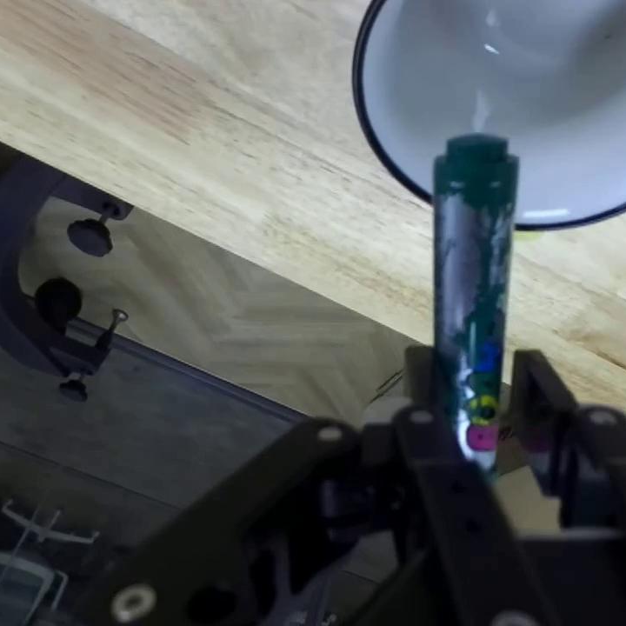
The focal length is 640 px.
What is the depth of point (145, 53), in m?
0.289
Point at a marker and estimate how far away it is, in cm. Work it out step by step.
Position in the image: (470, 243)
Opposite edges: (434, 300), (507, 305)
Span in pixels = sqrt((507 - 434)**2 + (305 - 300)**2) = 73 px
Physical span ~ 1.7 cm
Distance = focal length * physical span / span in pixels = 640 * 1.7 / 73 = 14.9 cm
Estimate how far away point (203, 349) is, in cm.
192.6
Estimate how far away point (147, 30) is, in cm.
28.0
